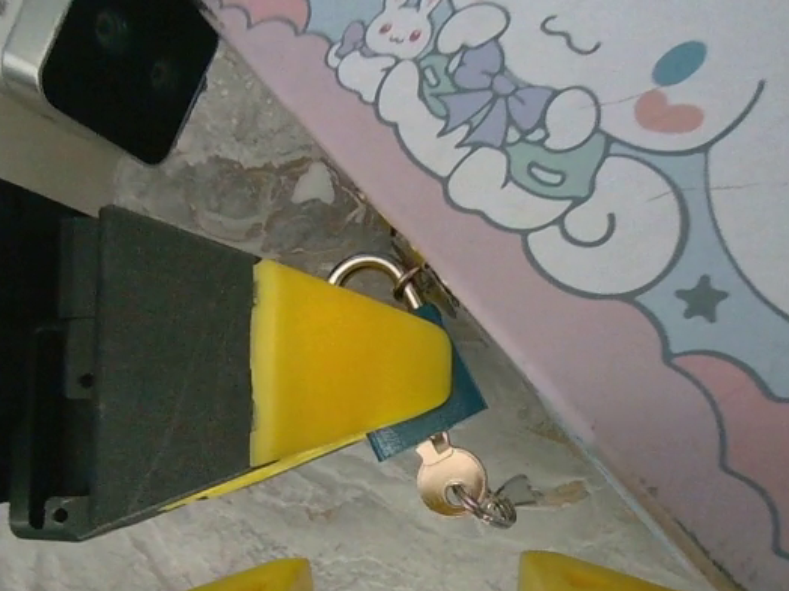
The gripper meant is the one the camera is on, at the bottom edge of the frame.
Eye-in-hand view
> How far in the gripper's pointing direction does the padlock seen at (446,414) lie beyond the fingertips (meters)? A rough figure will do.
Something like 0.03 meters.
